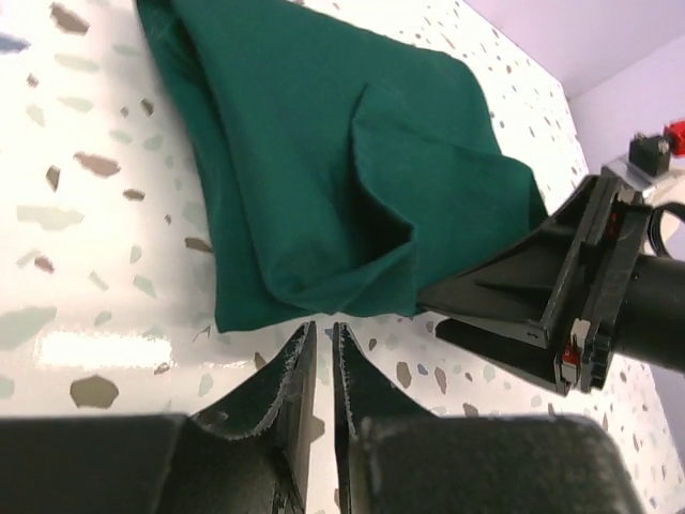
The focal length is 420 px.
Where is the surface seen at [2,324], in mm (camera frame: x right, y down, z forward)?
(-144, 27, 171)

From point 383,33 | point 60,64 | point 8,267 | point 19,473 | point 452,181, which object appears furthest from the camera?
point 383,33

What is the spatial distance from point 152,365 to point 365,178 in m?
0.148

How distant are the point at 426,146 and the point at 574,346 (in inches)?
6.55

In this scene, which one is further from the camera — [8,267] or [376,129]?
[376,129]

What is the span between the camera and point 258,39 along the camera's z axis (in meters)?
0.224

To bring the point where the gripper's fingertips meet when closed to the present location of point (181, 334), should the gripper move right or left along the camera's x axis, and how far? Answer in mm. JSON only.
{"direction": "left", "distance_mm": 79}

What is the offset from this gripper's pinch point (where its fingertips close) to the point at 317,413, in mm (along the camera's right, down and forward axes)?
(-11, 67, 99)

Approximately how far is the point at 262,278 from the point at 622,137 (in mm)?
812

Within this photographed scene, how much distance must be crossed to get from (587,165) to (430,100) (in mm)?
614

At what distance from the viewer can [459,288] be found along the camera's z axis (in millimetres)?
238

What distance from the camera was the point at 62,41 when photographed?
22.3 cm

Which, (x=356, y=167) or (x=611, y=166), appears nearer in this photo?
(x=356, y=167)

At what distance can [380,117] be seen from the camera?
27.4cm

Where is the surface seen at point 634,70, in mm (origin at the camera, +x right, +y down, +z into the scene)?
(522, -349, 755)

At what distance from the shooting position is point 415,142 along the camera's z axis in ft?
0.964

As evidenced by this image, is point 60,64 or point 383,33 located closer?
point 60,64

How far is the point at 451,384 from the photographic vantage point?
33.0 centimetres

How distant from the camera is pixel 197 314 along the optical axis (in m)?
0.223

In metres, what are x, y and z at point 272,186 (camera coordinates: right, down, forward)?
(-0.035, -0.033, 0.188)

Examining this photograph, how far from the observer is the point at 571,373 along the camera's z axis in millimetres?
213

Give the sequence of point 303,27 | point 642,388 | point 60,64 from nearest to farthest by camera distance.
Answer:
point 60,64, point 303,27, point 642,388

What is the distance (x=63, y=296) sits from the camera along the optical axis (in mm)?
187

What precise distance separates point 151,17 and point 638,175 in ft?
0.963

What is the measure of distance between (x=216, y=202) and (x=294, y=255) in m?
0.058

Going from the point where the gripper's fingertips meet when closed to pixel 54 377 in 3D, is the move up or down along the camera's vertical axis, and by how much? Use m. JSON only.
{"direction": "down", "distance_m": 0.025}

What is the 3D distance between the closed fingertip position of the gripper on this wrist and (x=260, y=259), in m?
0.050
